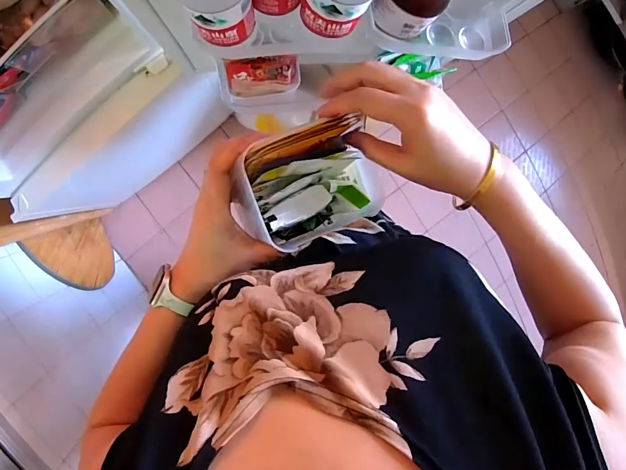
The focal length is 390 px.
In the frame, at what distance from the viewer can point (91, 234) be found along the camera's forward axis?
1.229 metres

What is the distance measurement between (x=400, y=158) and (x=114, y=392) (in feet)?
1.184

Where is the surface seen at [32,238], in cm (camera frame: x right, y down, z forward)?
(-77.5, -1.0, 89.5)

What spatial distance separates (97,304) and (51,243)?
0.779 feet

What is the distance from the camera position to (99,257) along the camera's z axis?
1186 mm

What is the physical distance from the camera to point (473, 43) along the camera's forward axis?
0.436 meters

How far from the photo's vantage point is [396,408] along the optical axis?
0.676 ft

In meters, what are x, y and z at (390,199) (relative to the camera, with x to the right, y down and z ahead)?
(0.300, -0.140, 1.497)

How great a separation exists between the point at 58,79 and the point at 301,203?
0.664 m

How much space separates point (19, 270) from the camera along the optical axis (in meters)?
0.779

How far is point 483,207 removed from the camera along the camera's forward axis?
309mm

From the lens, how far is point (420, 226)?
150.0cm

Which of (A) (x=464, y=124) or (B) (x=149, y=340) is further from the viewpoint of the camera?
(B) (x=149, y=340)

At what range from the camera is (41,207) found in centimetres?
79.7

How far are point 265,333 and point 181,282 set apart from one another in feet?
0.474

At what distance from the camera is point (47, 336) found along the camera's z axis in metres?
0.751

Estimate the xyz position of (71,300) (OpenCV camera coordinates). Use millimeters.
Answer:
(-655, 168, 918)

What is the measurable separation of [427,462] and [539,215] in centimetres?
23.1

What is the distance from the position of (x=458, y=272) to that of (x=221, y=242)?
0.697 feet
